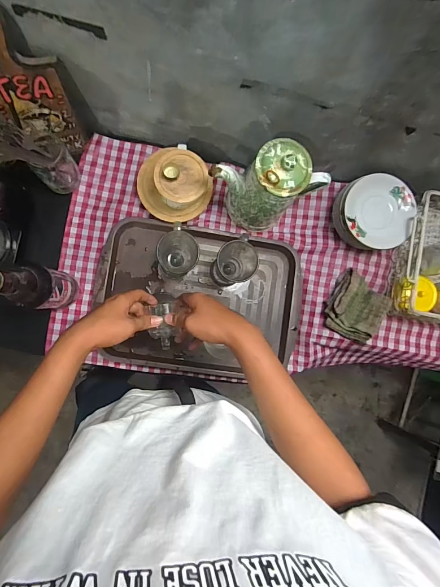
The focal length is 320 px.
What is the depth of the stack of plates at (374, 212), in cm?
68.6
